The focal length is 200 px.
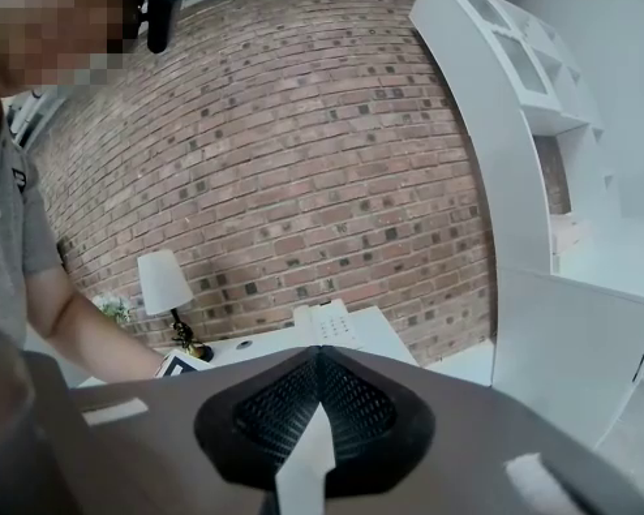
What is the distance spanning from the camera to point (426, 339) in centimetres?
73.9

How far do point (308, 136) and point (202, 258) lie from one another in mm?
587

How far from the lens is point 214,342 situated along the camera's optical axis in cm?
69.5

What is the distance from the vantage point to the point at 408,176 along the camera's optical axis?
0.64 metres

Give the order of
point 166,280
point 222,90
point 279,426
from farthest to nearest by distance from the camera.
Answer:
1. point 222,90
2. point 166,280
3. point 279,426

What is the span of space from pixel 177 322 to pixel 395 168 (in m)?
0.91

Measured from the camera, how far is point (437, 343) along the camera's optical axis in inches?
29.30

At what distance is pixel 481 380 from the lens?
0.69 meters

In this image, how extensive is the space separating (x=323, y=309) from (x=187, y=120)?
2.915ft

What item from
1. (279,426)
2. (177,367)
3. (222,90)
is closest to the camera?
(279,426)

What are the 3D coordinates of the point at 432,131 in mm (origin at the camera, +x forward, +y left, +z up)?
(618, -425, 487)

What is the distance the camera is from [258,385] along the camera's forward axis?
64mm

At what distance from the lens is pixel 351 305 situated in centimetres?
70.7

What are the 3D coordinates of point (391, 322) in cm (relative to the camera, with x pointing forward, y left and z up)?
(72.2, -27.0, -25.5)

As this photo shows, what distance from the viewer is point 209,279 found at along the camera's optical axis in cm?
68.4

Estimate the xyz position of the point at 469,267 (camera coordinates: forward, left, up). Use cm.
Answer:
(69.8, -61.0, -4.7)

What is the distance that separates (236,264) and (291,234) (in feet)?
0.75

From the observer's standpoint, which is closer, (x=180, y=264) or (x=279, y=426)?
(x=279, y=426)

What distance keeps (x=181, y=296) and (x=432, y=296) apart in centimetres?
87.5

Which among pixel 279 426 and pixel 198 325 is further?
pixel 198 325

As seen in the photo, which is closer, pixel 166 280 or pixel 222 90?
pixel 166 280

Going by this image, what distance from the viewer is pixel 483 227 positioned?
2.213 ft

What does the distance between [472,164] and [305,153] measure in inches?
26.44
